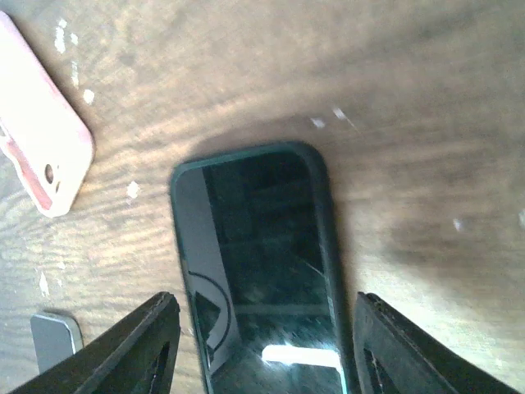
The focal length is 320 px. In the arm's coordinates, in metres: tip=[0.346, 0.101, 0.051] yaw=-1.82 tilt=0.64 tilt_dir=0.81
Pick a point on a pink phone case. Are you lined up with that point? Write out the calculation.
Pink phone case: at (37, 156)
Going straight down, the gripper lands at: (306, 281)
Offset right in the picture: about -0.229 m
Offset up in the picture: about 0.045 m
Picture right, in the arm's axes = (cos(yaw), sin(yaw)) = (cos(-1.82), sin(-1.82)) = (-0.247, -0.969)
Picture up, in the arm's axes = (-sin(yaw), cos(yaw)) = (0.969, -0.247)
Move = offset right * picture right + offset up * picture up = -0.229 * (-0.247, -0.969) + 0.045 * (0.969, -0.247) = (0.100, 0.211) m
Goal = tip + move = (0.346, 0.101) + (0.100, 0.211) = (0.446, 0.312) m
Length of the move = sqrt(0.100^2 + 0.211^2) = 0.233 m
Lined up (within 0.02 m)? 0.233 >= 0.02, so no
